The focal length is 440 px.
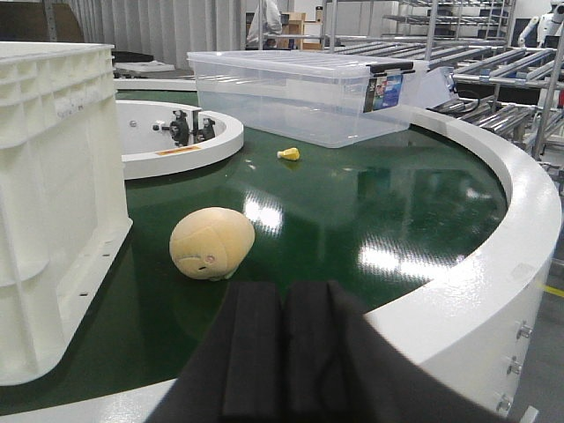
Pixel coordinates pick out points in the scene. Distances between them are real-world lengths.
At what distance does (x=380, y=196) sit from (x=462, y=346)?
37.6 cm

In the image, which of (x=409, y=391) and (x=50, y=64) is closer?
(x=409, y=391)

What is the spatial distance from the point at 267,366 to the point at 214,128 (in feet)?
3.178

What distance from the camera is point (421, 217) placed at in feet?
1.939

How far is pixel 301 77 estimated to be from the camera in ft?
2.989

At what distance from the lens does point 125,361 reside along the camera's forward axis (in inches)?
12.70

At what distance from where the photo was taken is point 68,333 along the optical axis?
33.6 cm

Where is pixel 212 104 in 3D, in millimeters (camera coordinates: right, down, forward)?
(-183, -248, 1169)

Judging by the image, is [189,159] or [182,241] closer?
[182,241]

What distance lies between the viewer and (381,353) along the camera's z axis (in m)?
0.084

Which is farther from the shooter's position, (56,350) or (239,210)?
(239,210)

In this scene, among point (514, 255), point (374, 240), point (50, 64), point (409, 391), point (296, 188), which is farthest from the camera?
point (296, 188)

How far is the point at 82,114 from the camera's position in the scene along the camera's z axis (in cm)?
39.0

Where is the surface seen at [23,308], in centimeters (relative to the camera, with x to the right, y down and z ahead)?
(-16.5, 7.2, 28.2)

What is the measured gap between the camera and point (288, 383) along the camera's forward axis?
82mm

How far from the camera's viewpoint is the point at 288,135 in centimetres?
99.9

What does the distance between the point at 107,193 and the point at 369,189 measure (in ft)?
1.283

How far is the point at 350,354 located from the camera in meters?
0.084

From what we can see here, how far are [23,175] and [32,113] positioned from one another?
43mm

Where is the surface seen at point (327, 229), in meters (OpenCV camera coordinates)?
(0.059, 0.042, 0.555)

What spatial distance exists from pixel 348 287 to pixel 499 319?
137 millimetres

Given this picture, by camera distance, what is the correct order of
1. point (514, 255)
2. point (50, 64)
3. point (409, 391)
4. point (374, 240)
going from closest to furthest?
1. point (409, 391)
2. point (50, 64)
3. point (514, 255)
4. point (374, 240)

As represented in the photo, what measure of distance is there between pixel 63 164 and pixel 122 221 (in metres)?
0.166
